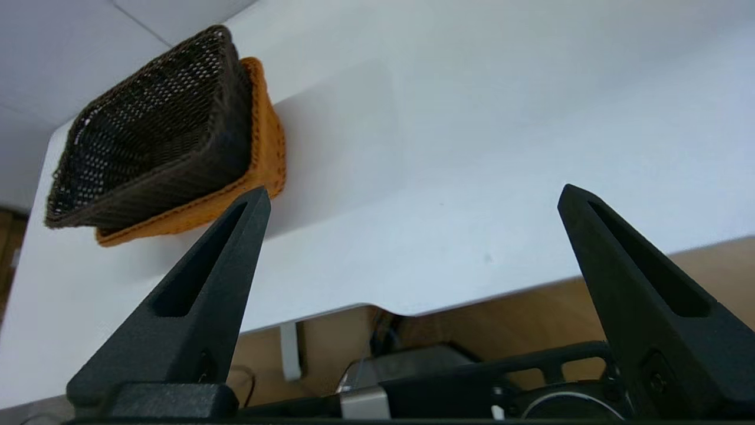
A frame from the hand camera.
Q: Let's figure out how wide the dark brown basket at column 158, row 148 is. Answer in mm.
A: 306 millimeters wide.
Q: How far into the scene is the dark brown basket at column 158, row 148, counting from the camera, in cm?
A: I'd estimate 63 centimeters.
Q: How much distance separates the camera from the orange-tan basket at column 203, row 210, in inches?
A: Its depth is about 19 inches.
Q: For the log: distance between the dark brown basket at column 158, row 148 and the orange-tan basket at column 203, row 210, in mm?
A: Roughly 238 millimeters.
